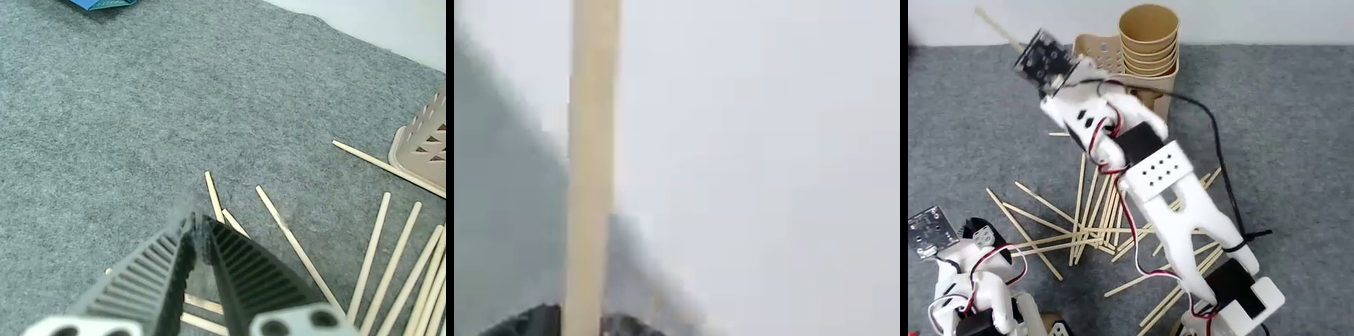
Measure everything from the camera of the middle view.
Pixel (740,288) is at a depth of 45.2cm.
Looking through the camera, pixel (809,314) is about 43.1cm away.
The range from the camera to pixel (609,250) is 45.6cm.
Seen from the camera, pixel (757,32) lies at a depth of 40.3cm.
Seen from the camera, pixel (473,24) lies at a depth of 51.9cm.
